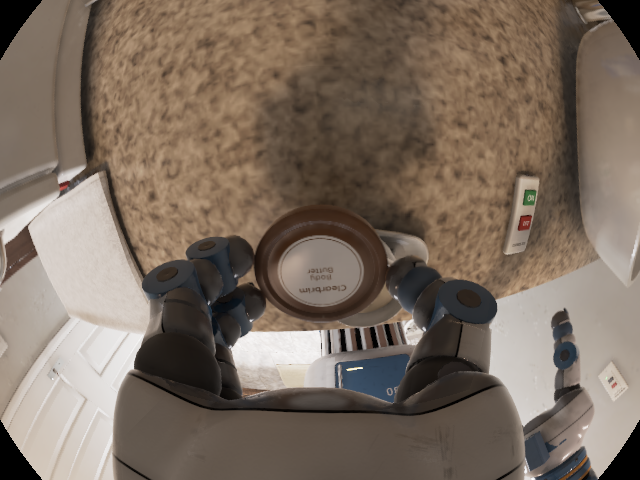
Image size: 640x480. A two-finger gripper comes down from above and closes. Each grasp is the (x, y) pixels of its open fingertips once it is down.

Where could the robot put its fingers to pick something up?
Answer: [[501, 215], [531, 229]]

